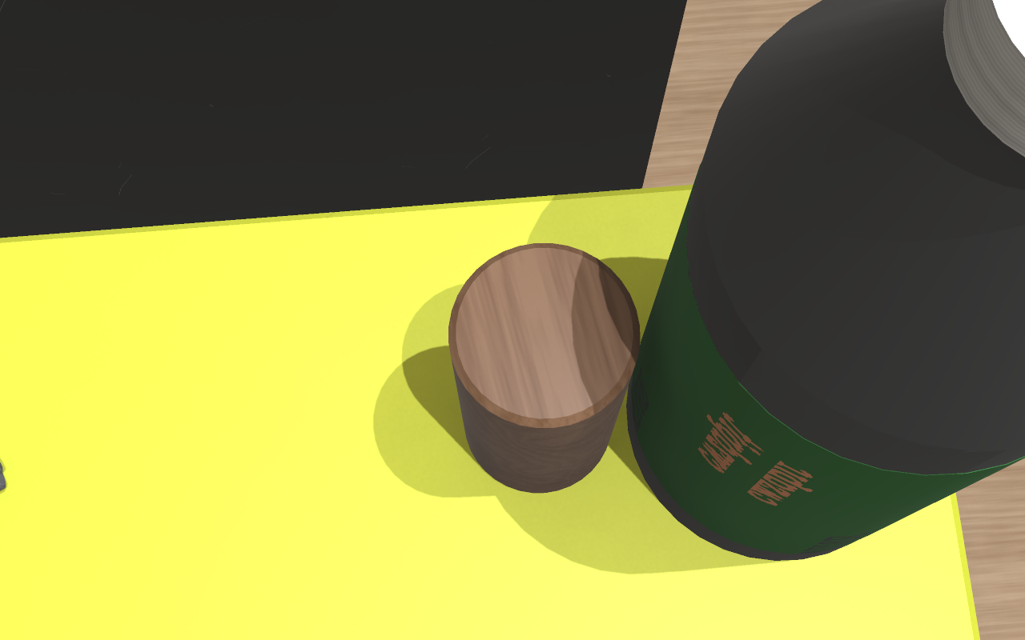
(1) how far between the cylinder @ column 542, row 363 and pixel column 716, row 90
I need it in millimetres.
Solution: 1076
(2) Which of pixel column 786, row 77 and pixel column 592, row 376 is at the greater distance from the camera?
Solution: pixel column 592, row 376
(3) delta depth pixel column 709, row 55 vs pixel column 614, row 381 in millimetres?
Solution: 1049
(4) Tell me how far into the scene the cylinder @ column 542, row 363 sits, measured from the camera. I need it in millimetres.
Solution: 236
